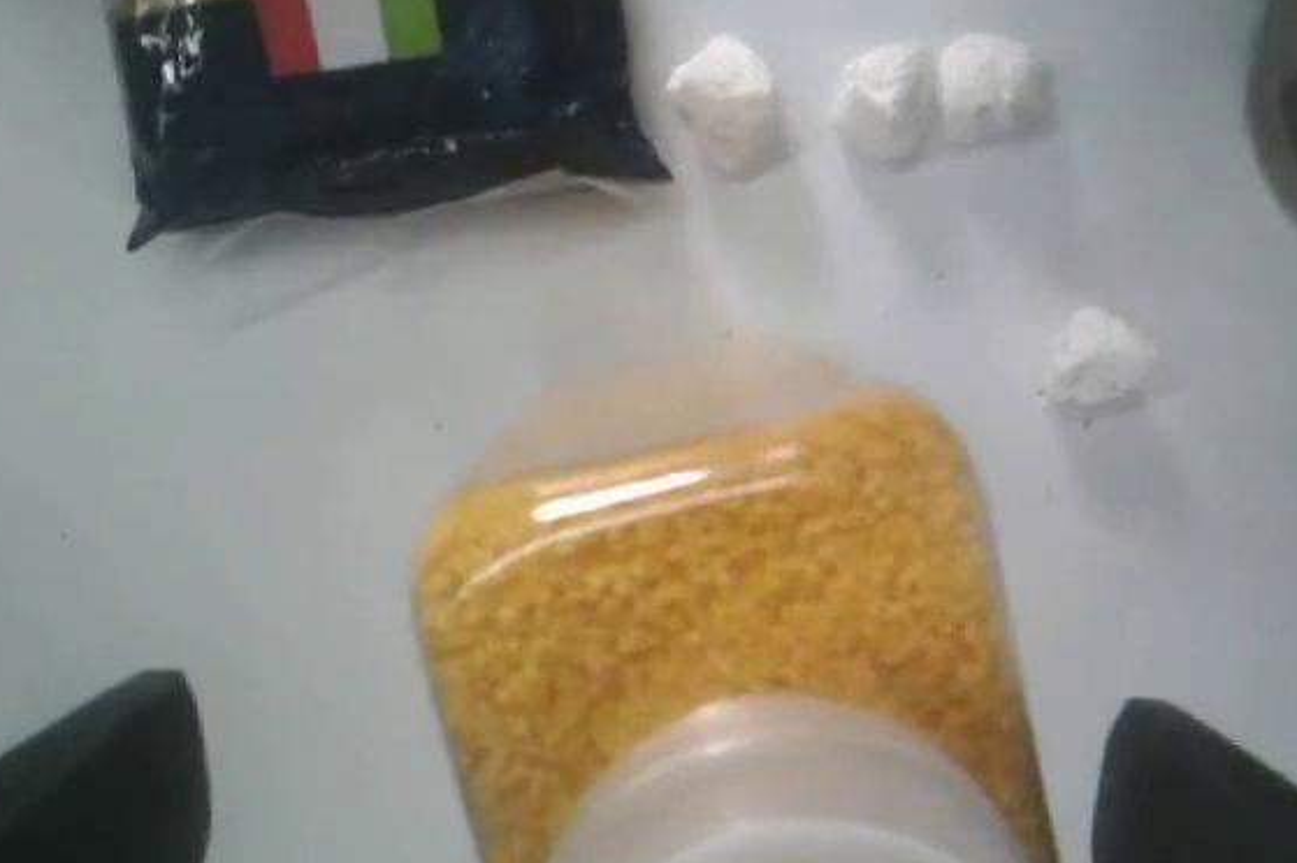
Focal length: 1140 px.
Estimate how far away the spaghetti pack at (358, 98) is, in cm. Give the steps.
True size: about 9.1 cm
Endpoints: (129, 128), (624, 65)
Size in pixels = sqrt((624 - 129)^2 + (128 - 65)^2) = 499 px
Distance from the camera = focal length * true size / size in pixels = 1140 * 9.1 / 499 = 20.8 cm
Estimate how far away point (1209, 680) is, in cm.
23.8
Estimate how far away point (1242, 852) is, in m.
0.099
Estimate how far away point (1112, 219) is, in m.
0.226
